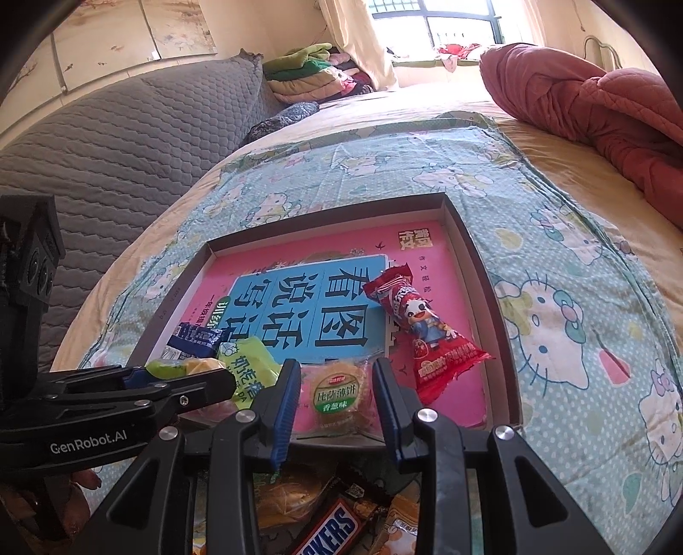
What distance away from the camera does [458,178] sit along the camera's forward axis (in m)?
0.312

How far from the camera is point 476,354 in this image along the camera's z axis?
11.0cm

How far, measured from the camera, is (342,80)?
1307 millimetres

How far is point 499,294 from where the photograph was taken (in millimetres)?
177

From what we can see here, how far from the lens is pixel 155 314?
233 mm

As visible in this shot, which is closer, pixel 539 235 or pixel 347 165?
pixel 539 235

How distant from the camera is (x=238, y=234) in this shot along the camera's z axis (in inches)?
11.93

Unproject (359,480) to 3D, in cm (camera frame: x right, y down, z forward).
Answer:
(1.1, 9.3, 11.1)

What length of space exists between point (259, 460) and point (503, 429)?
0.077m

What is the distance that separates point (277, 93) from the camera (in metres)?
1.341

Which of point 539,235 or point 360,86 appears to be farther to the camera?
point 360,86

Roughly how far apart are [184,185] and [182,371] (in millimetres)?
863

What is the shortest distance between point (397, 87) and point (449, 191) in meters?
2.162

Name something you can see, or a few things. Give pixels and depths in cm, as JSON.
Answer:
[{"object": "round biscuit packet", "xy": [337, 394], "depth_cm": 12.9}, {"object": "red sachet", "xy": [422, 337], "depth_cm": 12.3}]

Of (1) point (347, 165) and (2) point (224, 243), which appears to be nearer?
(2) point (224, 243)

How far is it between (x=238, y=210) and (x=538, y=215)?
464 millimetres

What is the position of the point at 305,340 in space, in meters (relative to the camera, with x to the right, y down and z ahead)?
(-0.024, 0.031, 0.193)

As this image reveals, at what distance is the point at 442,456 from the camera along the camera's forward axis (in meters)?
0.059
